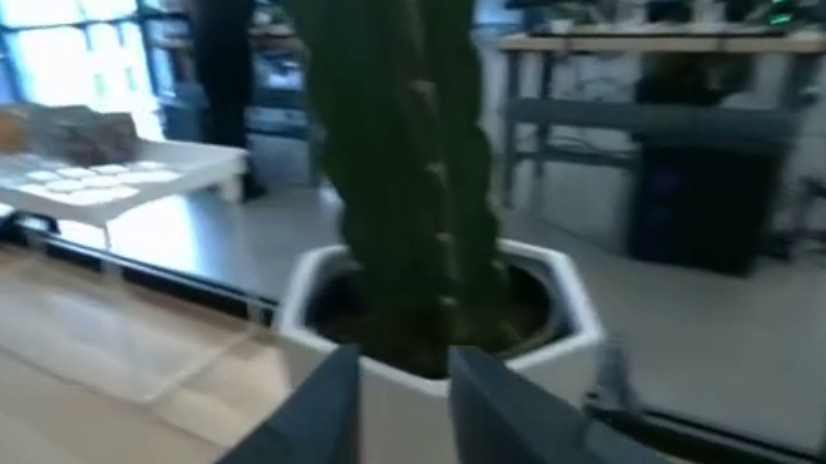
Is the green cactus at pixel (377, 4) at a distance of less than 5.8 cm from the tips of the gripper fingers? nope
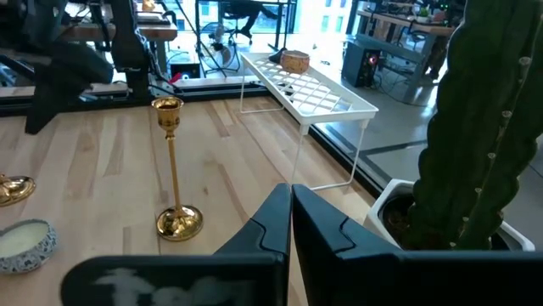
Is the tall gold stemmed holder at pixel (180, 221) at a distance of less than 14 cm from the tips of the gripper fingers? nope
